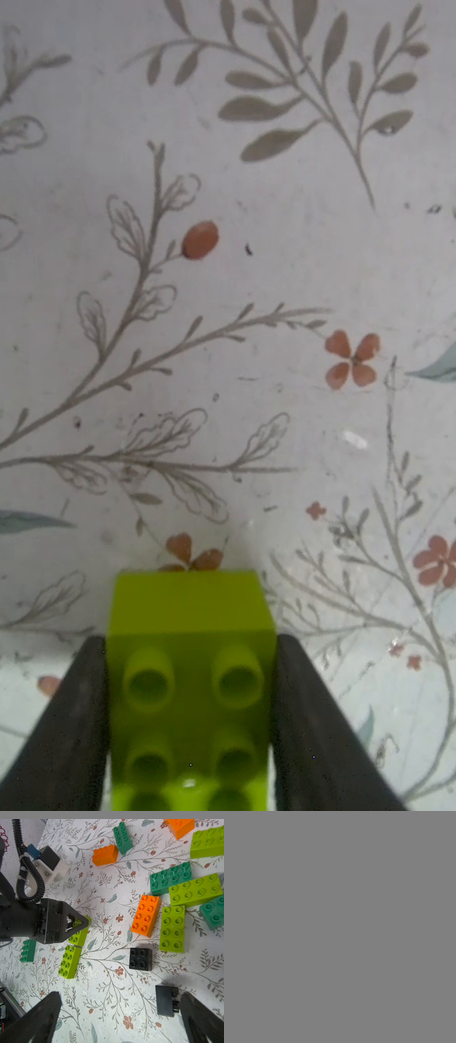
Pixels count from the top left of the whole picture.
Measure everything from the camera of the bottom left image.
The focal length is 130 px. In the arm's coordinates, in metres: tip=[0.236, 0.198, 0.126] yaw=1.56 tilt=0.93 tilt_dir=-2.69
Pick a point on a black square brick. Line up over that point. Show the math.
Black square brick: at (165, 1000)
Spot straight below the gripper: (154, 990)
Offset right in the image ≈ 0.013 m
Offset up in the image ≈ -0.010 m
Image right, in the arm's axes = (cos(yaw), sin(yaw)) = (cos(1.56), sin(1.56)) = (0.011, 1.000)
Image up, in the arm's axes = (-sin(yaw), cos(yaw)) = (-1.000, 0.011)
Move = offset right × image right + offset up × image up = 0.013 × (0.011, 1.000) + (-0.010) × (-1.000, 0.011) = (0.010, 0.013) m
Target = tip + move = (0.236, 0.198) + (0.010, 0.013) = (0.246, 0.211) m
Distance to move = √(0.010² + 0.013²) = 0.016 m
Lined up before moving (within 0.02 m)? 0.016 < 0.02, so yes
